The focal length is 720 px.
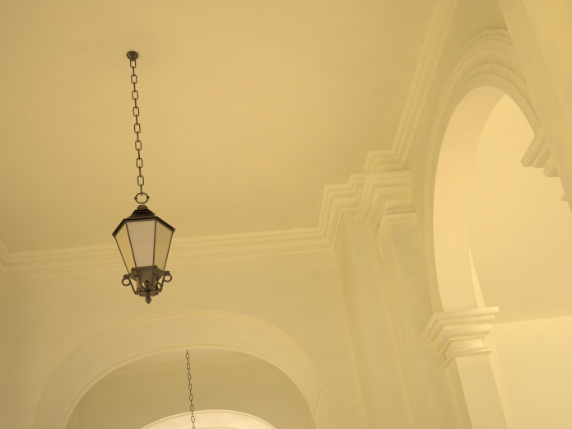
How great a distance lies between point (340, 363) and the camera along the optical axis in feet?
30.1

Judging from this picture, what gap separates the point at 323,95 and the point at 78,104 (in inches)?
97.3

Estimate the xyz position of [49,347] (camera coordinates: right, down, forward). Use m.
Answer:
(-2.97, 1.68, 9.11)

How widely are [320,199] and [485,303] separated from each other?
18.3ft

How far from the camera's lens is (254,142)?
8291mm

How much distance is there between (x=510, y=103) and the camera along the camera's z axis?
8454mm

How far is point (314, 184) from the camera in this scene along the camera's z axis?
9.17m

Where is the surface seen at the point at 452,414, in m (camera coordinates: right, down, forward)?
(1.69, 2.03, 7.09)

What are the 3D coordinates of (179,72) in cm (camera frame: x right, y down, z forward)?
(-101, -134, 725)

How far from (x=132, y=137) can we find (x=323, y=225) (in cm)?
301

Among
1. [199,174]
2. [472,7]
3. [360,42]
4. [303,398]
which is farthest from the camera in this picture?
[303,398]

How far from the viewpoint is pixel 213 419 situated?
1385 centimetres

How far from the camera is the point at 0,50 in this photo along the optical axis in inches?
266

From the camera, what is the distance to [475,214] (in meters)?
10.5

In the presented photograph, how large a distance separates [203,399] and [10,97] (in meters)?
7.74

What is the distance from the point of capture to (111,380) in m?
13.5

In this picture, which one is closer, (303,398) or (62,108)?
(62,108)

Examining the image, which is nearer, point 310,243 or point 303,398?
point 310,243

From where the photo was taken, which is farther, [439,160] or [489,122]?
[489,122]

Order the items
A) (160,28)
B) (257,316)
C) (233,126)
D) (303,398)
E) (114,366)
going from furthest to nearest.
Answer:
(303,398)
(114,366)
(257,316)
(233,126)
(160,28)

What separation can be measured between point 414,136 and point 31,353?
212 inches

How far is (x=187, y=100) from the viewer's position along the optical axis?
7578 millimetres

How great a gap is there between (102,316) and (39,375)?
1056 mm
